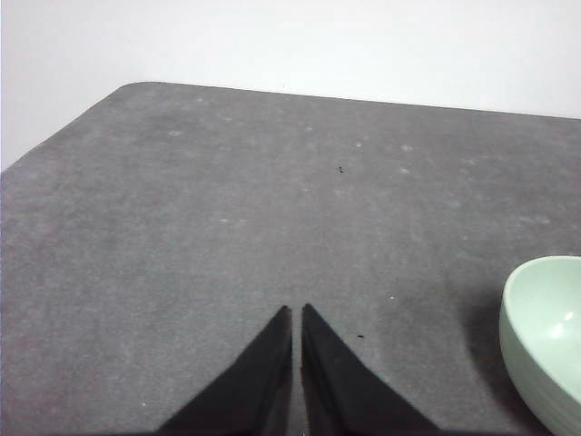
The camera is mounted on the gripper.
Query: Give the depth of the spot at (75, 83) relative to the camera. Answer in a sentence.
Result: The camera is separated from the spot at (75, 83) by 709mm.
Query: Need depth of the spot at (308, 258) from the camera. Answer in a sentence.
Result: From the look of it, the spot at (308, 258) is 337mm from the camera.
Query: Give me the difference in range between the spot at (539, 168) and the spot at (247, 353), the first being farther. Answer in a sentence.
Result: Subtracting the depth of the spot at (247, 353) from that of the spot at (539, 168) gives 440mm.
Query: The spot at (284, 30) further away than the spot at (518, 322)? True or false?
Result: True.
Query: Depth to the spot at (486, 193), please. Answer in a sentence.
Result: The spot at (486, 193) sits 461mm from the camera.
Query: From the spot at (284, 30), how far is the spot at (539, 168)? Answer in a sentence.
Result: A string stretched from the spot at (284, 30) to the spot at (539, 168) would measure 428mm.
